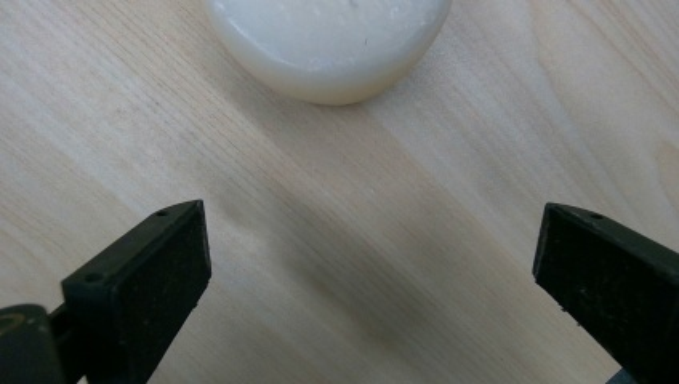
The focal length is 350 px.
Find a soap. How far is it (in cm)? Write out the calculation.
Location: (329, 44)
Endpoints: (229, 52), (425, 52)
Span in the image = 425 − 229 = 196 px
Real span ≈ 4.7 cm
Depth = focal length × real span / span in the image = 350 × 4.7 / 196 = 8.4 cm
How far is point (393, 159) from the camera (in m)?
0.123
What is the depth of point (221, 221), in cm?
12.3
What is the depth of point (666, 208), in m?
0.131
